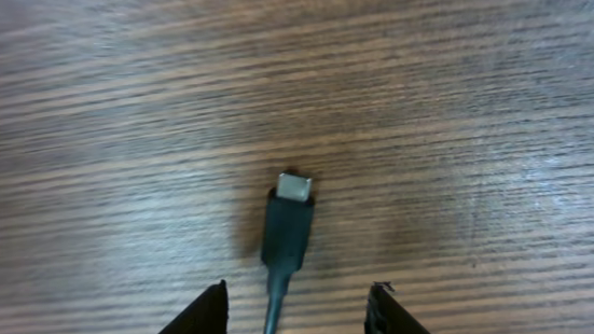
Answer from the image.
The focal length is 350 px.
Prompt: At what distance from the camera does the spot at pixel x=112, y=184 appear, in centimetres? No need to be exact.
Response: It's 9 cm away.

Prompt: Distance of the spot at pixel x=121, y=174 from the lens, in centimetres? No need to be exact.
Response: About 9 cm from the camera.

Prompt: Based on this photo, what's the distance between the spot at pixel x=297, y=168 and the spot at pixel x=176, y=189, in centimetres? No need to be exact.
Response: Around 3 cm, point to point.

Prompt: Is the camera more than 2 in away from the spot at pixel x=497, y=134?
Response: Yes.

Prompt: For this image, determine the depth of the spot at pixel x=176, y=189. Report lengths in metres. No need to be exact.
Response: The spot at pixel x=176, y=189 sits about 0.09 m away.

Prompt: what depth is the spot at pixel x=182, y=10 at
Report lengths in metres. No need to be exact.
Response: The depth is 0.07 m.

